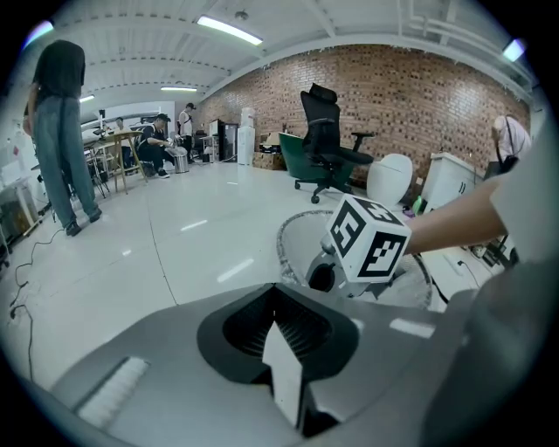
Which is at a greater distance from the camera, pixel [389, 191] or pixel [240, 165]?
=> pixel [240, 165]
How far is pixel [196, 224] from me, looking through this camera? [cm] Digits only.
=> 65
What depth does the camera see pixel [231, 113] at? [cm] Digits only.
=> 303
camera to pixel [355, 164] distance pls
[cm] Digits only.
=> 90
